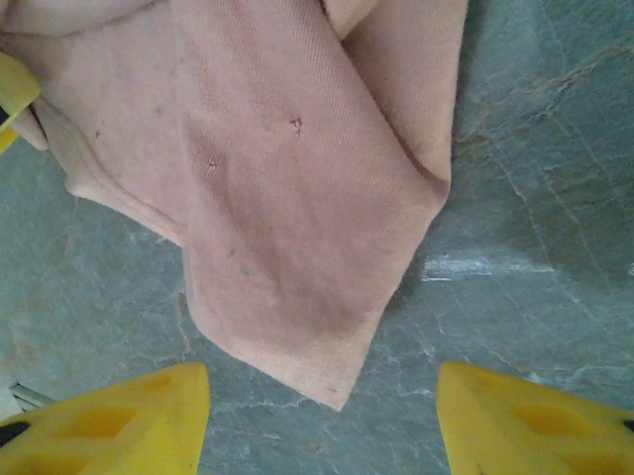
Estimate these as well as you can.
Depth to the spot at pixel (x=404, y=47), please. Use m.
Roughly 0.097 metres
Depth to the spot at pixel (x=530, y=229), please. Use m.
Roughly 0.108 metres
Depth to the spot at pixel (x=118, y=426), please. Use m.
Roughly 0.073 metres
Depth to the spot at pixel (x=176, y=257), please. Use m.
Roughly 0.208 metres
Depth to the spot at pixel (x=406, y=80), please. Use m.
Roughly 0.101 metres
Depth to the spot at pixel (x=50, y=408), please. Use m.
Roughly 0.069 metres
